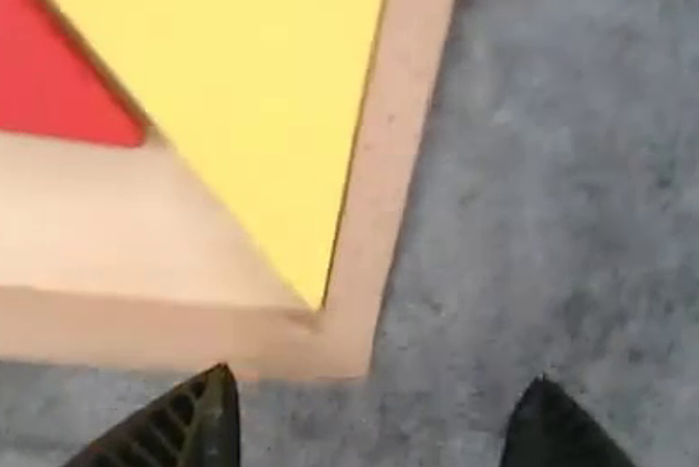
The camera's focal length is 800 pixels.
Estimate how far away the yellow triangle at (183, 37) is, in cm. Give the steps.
Actual span ≈ 4.8 cm
Endpoints: (61, 12), (368, 76)
Span in the image = √((368 - 61)² + (76 - 12)²) = 314 px
Depth = focal length × actual span / span in the image = 800 × 4.8 / 314 = 12.2 cm
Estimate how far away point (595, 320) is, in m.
0.163
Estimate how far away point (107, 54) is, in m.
0.122
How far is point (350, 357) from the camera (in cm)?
15.7
